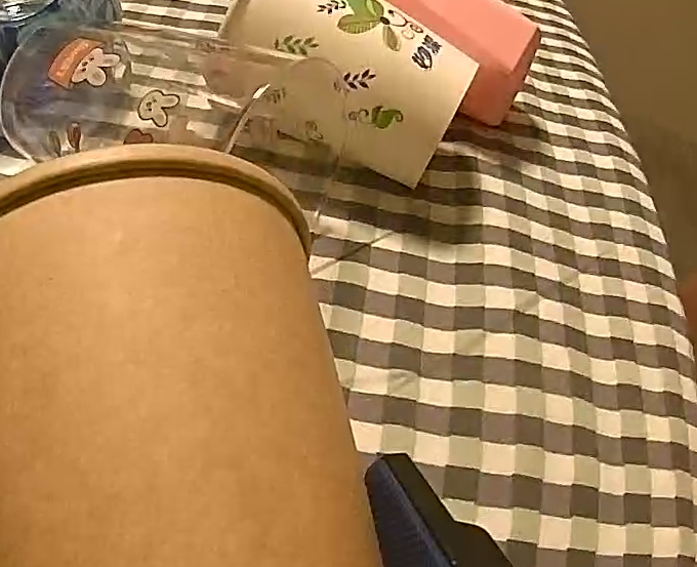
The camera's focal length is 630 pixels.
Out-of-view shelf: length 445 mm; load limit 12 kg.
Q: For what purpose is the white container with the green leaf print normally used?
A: It is normally used for holding a drink.
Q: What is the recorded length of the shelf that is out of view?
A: 445 mm
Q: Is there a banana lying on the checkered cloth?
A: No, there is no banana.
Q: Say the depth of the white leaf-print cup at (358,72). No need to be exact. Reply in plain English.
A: Measured from the camera, the white leaf-print cup at (358,72) is 19 cm away.
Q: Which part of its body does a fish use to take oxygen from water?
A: A fish uses its gills to take oxygen from water.
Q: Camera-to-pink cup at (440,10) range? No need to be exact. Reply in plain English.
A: The pink cup at (440,10) is at a depth of 23 cm.
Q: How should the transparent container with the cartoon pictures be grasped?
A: Gently, without squeezing its sides.
